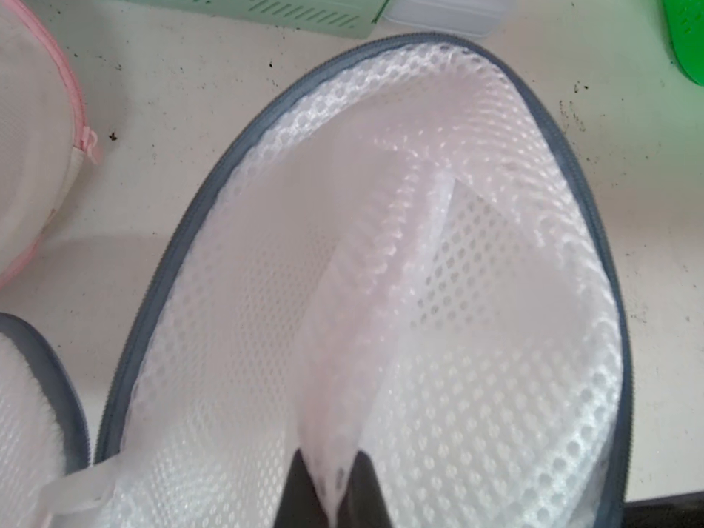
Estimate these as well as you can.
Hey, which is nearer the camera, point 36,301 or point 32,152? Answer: Point 32,152.
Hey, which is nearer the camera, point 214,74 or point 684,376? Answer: Point 214,74.
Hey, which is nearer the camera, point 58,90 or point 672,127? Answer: Point 58,90.
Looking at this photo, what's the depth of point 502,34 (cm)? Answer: Roughly 31.7 centimetres.
